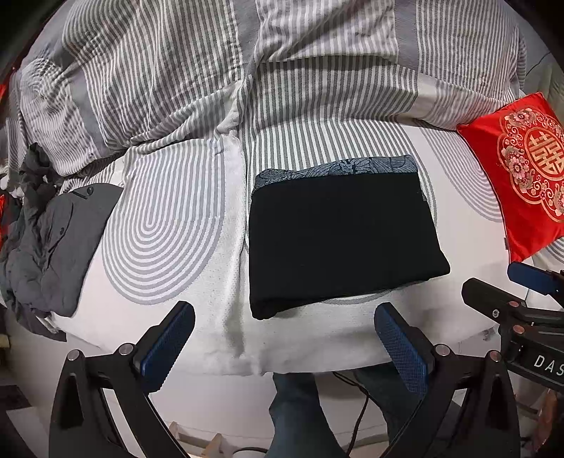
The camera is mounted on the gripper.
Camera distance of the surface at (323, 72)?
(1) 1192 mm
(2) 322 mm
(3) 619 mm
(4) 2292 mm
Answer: 2
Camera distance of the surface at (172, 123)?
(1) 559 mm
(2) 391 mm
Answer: 2
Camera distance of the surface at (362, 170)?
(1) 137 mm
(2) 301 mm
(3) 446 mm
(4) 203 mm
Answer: 2
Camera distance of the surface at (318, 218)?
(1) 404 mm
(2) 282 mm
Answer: 2
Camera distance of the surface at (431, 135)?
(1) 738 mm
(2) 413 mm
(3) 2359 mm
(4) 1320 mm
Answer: 2
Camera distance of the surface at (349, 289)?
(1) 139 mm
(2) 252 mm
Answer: 2
